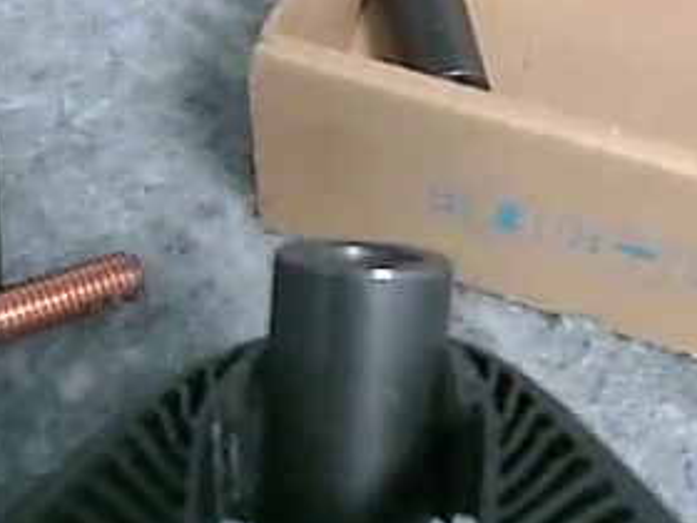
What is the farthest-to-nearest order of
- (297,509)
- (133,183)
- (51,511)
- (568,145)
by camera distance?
(133,183) → (568,145) → (297,509) → (51,511)

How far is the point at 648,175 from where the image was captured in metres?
0.163

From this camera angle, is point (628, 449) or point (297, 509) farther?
point (628, 449)

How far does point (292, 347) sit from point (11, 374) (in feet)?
0.309

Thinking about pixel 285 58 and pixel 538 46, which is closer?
pixel 285 58

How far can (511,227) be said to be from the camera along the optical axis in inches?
7.29

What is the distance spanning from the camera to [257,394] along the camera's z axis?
120 millimetres

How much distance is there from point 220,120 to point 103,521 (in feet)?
0.447

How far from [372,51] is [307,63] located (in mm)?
65

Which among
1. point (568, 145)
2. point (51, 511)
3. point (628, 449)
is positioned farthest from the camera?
point (628, 449)

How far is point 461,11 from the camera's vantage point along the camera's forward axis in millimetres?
224

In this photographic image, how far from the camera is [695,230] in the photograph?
0.559ft

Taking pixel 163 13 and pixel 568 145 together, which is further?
pixel 163 13

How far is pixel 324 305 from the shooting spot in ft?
0.373

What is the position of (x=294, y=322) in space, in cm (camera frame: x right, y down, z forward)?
(-0.5, 0.6, 11.6)

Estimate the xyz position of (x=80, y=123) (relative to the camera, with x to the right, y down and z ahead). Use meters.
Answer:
(-0.053, -0.027, 0.223)

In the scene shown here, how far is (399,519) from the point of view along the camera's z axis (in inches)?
4.67

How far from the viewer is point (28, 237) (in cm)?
20.9

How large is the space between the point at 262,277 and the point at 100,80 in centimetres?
5.7

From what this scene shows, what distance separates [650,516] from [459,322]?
4.13 inches

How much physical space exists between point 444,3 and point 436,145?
2.30 inches

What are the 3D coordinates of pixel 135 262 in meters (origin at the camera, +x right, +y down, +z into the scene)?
(-0.037, 0.000, 0.200)

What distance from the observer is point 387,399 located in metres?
0.115
